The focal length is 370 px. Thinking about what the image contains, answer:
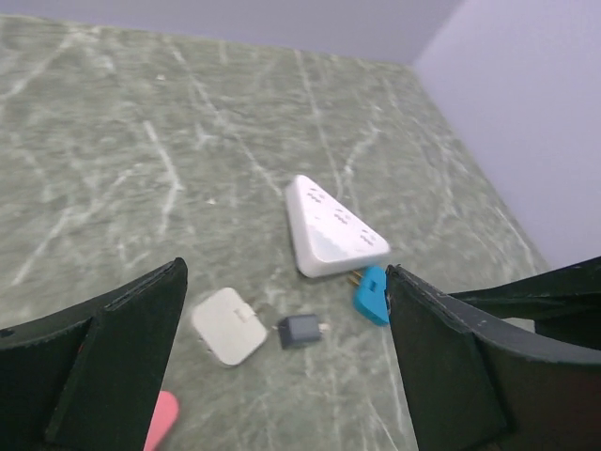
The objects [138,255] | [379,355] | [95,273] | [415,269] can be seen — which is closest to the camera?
[95,273]

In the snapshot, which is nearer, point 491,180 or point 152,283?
point 152,283

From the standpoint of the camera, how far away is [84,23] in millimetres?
470

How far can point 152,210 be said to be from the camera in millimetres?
383

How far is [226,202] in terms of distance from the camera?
0.431 metres

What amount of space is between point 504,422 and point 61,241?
0.364 metres

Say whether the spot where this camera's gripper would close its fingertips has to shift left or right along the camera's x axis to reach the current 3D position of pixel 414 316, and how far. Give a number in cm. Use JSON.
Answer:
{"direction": "right", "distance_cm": 4.1}

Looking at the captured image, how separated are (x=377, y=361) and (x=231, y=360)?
0.581 ft

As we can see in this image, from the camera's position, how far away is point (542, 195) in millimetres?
706

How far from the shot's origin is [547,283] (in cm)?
18.8

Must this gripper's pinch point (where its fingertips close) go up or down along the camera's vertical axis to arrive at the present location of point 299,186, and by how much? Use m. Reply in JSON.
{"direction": "up", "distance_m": 0.068}

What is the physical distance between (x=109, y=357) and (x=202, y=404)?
0.254 m

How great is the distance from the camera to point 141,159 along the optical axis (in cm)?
40.8

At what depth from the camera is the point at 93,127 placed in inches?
15.76

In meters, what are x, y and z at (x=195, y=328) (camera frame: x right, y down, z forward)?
(-0.097, 0.094, 0.343)

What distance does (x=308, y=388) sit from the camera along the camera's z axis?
36.4cm

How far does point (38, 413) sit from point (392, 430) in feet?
1.273

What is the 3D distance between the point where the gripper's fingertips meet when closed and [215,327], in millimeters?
213

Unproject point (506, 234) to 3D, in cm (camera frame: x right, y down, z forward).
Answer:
(38.7, 1.2, 68.2)

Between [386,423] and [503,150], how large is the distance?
2.005ft

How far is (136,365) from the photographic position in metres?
0.107

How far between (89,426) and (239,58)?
58.8cm

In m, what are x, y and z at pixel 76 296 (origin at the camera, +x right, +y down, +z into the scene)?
(-0.190, 0.059, 0.311)

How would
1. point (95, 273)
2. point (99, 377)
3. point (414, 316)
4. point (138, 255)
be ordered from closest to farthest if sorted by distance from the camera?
point (99, 377)
point (414, 316)
point (95, 273)
point (138, 255)

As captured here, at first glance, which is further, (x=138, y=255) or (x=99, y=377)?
(x=138, y=255)

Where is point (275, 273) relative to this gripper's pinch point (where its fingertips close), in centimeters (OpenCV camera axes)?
(-2.1, 3.4, 26.3)
